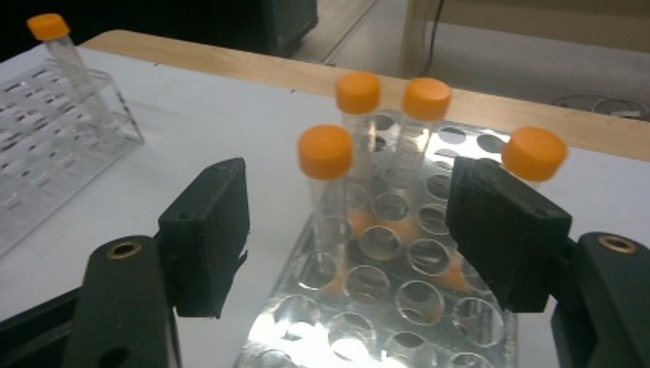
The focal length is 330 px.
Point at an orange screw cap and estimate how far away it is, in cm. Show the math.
Location: (426, 95)
Edge pixels: (405, 94), (449, 105)
Size in the image = sqrt((449 - 405)^2 + (105 - 94)^2) = 45 px
Real size: about 2.0 cm
Distance from the camera = focal length * real size / size in the image = 330 * 2.0 / 45 = 14.7 cm
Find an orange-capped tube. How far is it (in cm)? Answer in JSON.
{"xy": [357, 85], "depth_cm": 15.0}
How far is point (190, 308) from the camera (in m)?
0.074
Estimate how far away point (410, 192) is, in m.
0.182
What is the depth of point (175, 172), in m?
0.300
